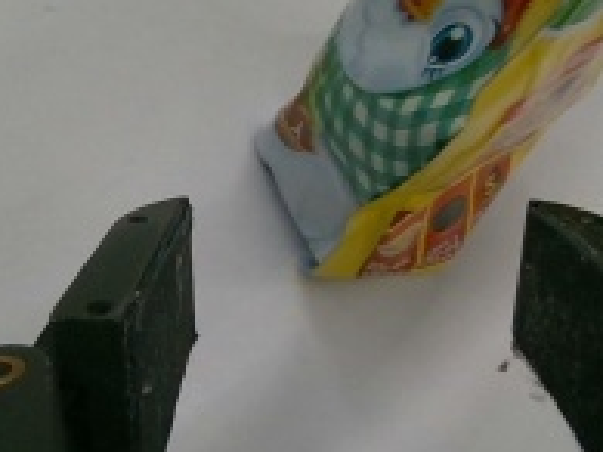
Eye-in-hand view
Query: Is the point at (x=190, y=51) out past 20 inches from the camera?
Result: Nope
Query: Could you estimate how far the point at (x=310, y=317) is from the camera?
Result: 183 millimetres
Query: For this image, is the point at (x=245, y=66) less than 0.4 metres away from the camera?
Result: Yep
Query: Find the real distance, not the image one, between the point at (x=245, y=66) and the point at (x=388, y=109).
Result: 95 millimetres
